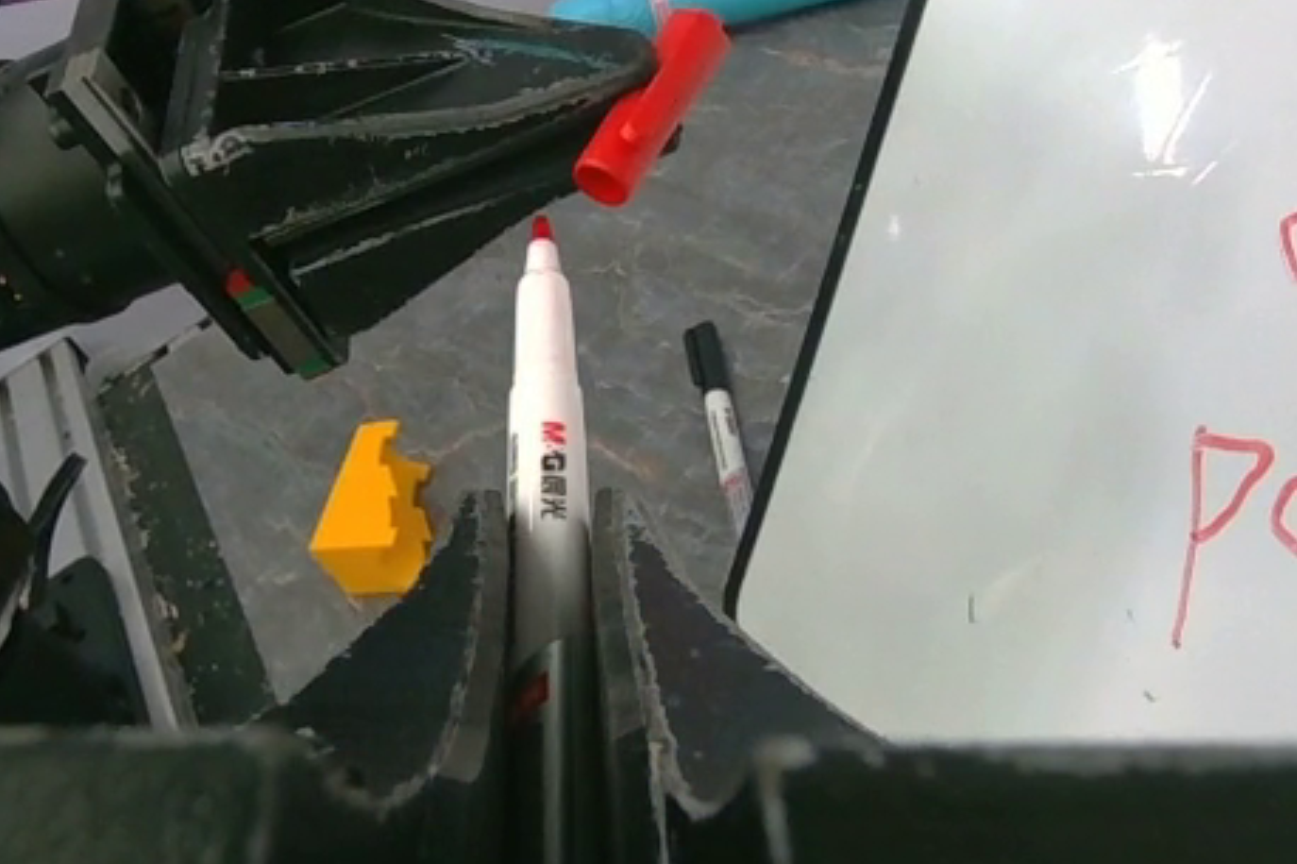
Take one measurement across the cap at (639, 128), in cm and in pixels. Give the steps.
True span: about 4.0 cm
Opposite edges: (598, 200), (707, 11)
Span in pixels = sqrt((707 - 598)^2 + (200 - 11)^2) = 218 px
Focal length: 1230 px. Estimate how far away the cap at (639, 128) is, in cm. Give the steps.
Depth = focal length * true span / span in pixels = 1230 * 4.0 / 218 = 22.6 cm
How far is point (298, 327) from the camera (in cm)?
24.0
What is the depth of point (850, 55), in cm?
61.2
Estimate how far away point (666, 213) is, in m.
0.582
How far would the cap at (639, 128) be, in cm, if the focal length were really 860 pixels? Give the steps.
Depth = focal length * true span / span in pixels = 860 * 4.0 / 218 = 15.8 cm
